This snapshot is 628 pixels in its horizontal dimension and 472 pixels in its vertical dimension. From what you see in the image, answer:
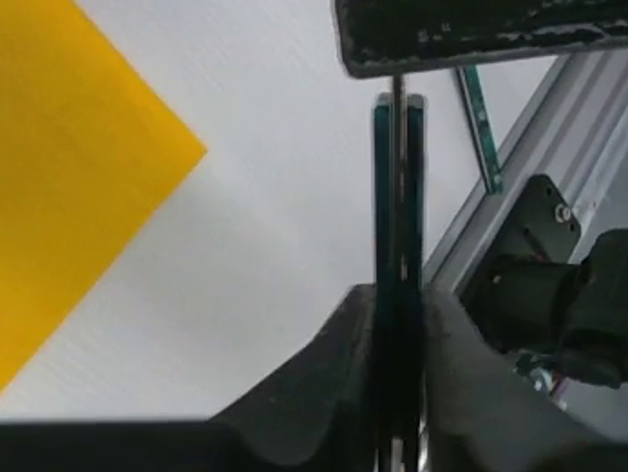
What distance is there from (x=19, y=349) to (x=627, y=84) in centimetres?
51.7

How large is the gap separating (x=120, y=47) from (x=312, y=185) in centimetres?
12.5

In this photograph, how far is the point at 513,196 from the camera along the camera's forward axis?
49.8 cm

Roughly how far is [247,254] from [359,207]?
0.08 m

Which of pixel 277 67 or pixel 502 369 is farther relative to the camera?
pixel 277 67

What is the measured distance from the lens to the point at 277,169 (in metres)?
0.39

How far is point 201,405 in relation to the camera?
0.37 metres

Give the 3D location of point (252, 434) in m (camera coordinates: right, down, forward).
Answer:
(-0.006, 0.021, 0.075)

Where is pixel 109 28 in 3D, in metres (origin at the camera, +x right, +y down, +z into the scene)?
(-0.092, -0.095, 0.330)

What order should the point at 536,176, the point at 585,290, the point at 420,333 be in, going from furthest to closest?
the point at 536,176 → the point at 585,290 → the point at 420,333

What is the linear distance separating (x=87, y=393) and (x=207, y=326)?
64mm

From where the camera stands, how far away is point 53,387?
12.76 inches

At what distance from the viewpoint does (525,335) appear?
1.442ft

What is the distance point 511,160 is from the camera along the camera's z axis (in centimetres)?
50.7

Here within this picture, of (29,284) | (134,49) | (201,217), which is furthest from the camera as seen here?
(201,217)

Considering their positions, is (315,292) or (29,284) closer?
(29,284)

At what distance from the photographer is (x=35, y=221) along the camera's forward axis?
31.5cm

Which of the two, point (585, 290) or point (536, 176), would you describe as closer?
point (585, 290)

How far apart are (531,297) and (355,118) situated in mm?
157

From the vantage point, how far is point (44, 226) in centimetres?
31.7

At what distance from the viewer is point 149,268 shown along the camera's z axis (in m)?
0.35

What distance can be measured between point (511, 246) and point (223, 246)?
0.22 metres

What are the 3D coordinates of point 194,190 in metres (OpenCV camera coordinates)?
(-0.058, -0.023, 0.358)
